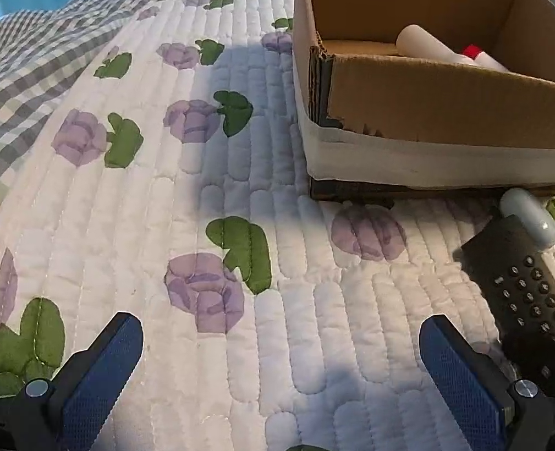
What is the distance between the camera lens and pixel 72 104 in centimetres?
17.4

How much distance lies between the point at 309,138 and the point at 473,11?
0.812 feet

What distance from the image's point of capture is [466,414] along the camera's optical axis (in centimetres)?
7.0

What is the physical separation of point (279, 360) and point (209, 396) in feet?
0.12

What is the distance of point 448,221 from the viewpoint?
194 millimetres

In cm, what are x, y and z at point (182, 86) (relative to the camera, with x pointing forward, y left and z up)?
(24.0, 7.4, 10.7)

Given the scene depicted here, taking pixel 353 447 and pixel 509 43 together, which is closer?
pixel 353 447

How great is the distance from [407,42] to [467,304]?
0.22 meters

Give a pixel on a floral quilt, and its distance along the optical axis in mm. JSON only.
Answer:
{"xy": [237, 185], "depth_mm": 198}

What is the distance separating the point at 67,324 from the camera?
101 mm

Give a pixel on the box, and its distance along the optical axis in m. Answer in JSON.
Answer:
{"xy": [457, 102], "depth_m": 0.122}

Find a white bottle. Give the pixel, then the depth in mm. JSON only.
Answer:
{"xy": [424, 44], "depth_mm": 234}

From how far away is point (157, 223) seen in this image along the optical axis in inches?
6.74

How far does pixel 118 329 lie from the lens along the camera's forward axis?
9.1 centimetres

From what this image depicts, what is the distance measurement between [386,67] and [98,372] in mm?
137

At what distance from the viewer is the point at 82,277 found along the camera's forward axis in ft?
0.39

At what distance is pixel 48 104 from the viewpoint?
0.539 feet

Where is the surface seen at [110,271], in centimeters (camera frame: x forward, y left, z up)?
(13.3, 7.2, -2.0)

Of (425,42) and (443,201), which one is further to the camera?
(425,42)

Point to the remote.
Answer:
[520, 278]

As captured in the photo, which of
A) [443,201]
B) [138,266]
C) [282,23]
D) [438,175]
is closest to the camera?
[138,266]
